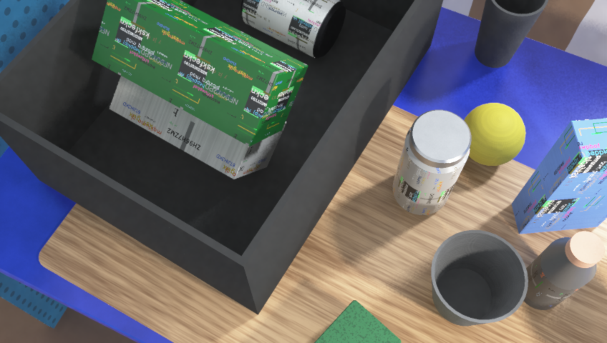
> Of the two, point (391,209) and the bottle at pixel (562,269), which one is farther back?
Point (391,209), by depth.
> Of the two, point (266,9) and the box at pixel (567,182), which one is farther back?
Point (266,9), by depth.
> Of the two, point (227,88) and point (571,231), which one is farther back?
Point (571,231), by depth.
> Of the two, point (113,76) and the jar at pixel (431,161), which one is farther back?
Point (113,76), by depth.
